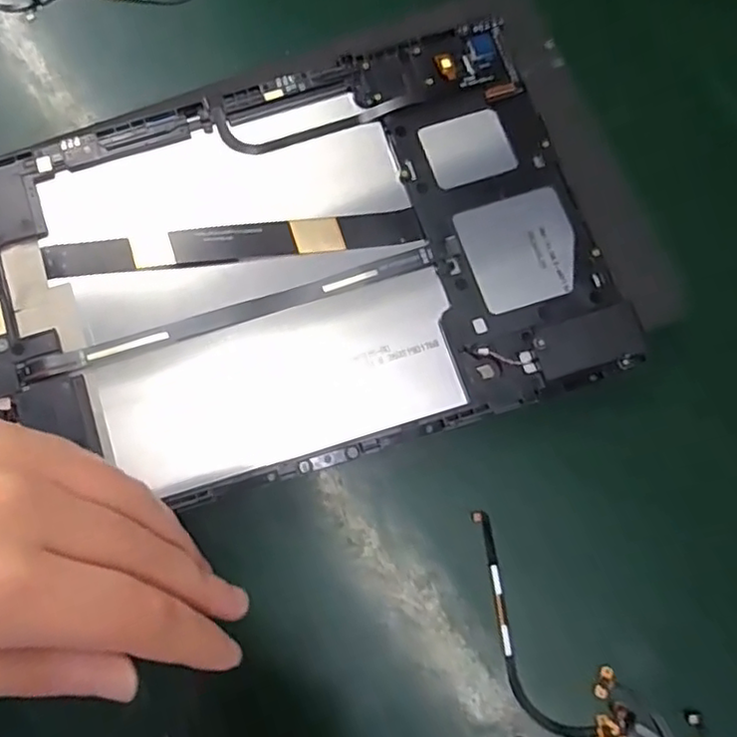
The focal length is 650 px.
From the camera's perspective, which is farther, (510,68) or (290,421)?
(510,68)

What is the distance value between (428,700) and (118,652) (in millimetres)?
133

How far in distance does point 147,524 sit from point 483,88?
0.208 meters

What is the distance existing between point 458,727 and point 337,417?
0.392 feet

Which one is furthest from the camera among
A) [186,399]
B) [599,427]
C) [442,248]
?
[599,427]

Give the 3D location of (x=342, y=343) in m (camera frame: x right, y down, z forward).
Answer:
(-0.012, -0.010, 0.242)

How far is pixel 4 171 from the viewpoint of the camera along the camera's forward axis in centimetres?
22.8

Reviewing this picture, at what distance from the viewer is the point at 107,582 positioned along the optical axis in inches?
5.98

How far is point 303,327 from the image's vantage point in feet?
0.787

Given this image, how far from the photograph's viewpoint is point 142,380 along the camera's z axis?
226 millimetres

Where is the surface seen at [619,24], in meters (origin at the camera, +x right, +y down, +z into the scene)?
(0.111, -0.160, 0.322)

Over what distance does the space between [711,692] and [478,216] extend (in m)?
0.191

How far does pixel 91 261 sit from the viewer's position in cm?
23.1

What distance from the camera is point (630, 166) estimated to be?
296 mm

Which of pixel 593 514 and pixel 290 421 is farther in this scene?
pixel 593 514

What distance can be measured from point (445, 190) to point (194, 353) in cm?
11.5

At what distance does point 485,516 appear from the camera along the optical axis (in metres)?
0.262

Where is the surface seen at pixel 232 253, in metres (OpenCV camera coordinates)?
(-0.053, -0.044, 0.239)

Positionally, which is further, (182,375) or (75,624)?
(182,375)

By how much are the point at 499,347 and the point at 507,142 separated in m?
0.083

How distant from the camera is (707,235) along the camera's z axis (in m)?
0.300

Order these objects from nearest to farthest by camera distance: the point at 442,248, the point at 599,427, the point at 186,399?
the point at 186,399
the point at 442,248
the point at 599,427

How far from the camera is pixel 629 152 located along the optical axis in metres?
0.296
